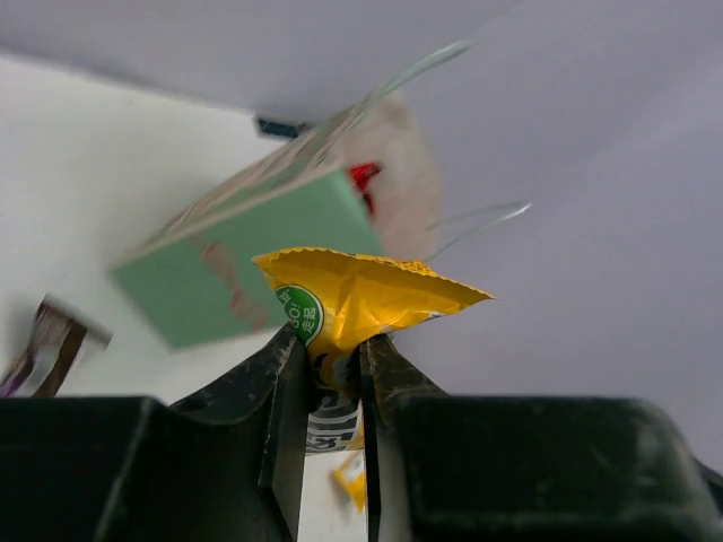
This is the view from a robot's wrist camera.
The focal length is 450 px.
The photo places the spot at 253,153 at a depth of 62.8 cm.
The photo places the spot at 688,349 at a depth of 58.4 cm.
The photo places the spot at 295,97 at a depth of 71.4 cm.
